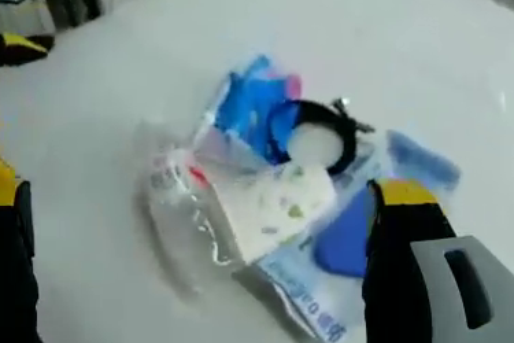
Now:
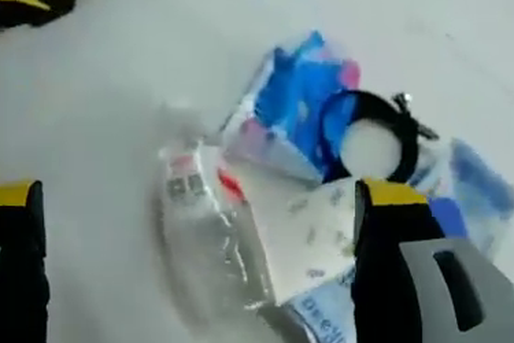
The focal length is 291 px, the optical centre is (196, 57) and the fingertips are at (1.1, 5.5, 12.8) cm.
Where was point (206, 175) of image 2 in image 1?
[178, 169]
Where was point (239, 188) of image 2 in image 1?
[204, 176]
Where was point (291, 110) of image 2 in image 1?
[243, 117]
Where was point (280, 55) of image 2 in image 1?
[234, 78]
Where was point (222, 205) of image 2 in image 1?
[192, 188]
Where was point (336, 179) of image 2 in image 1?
[280, 163]
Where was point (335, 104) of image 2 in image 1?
[280, 112]
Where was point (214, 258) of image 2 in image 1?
[190, 230]
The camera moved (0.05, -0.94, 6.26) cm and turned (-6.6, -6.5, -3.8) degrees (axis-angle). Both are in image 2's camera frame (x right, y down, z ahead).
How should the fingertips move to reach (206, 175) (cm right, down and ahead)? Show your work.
In image 1: (178, 169)
Lens distortion: small
With the camera's turn undone = (178, 169) rotated by (6.6, 6.5, 3.8) degrees = (205, 132)
Shift in y = 132 - 175 = -43 px
Pixels from centre = 132 - 57 = 75 px
Depth = (focal length * move down - pixels from centre * move ahead) / shift = (291 * (-0.94) - 75 * 6.26) / (-43) = (-273.54 - 469.5) / (-43) = -743.04 / (-43) = 17.3 cm
Right of the camera: about 0.6 cm
Down from the camera: about 7.5 cm
Offset = (right, down, depth) - fingertips = (0.6, 7.5, 17.3) - (1.1, 5.5, 12.8) = (-0.5, 2.0, 4.5) cm
Would closing now pinch that exact spot? no
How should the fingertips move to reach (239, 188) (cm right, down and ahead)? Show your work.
In image 1: (204, 176)
Lens distortion: noticeable, but triangulation still works here
With the camera's turn undone = (204, 176) rotated by (6.6, 6.5, 3.8) degrees = (230, 141)
Shift in y = 141 - 188 = -47 px
Pixels from centre = 141 - 57 = 84 px
Depth = (focal length * move down - pixels from centre * move ahead) / shift = (291 * (-0.94) - 84 * 6.26) / (-47) = (-273.54 - 525.84) / (-47) = -799.38 / (-47) = 17.0 cm
Right of the camera: about 2.7 cm
Down from the camera: about 8.3 cm
Offset = (right, down, depth) - fingertips = (2.7, 8.3, 17.0) - (1.1, 5.5, 12.8) = (1.6, 2.8, 4.2) cm
Would closing now pinch that exact spot? no
